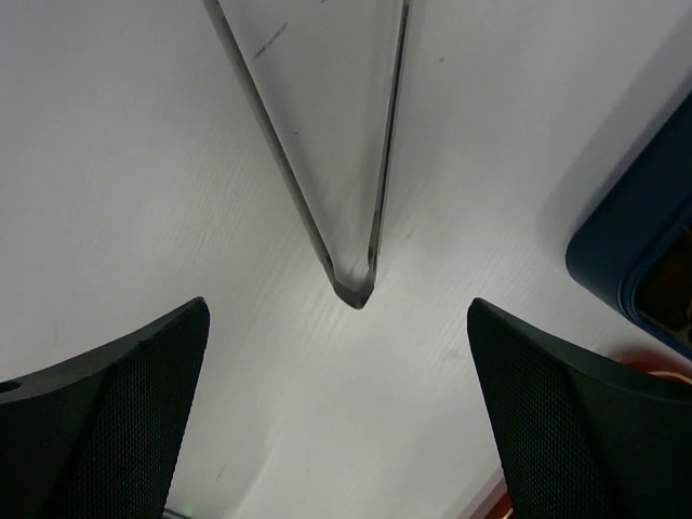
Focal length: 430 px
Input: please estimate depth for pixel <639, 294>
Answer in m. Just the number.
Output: 0.202
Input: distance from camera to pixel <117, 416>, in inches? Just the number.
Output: 3.5
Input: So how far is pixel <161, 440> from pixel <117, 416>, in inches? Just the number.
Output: 1.0
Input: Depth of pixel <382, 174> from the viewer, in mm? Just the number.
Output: 237
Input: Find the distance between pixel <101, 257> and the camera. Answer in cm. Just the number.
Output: 25.6
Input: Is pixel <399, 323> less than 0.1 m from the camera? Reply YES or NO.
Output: NO
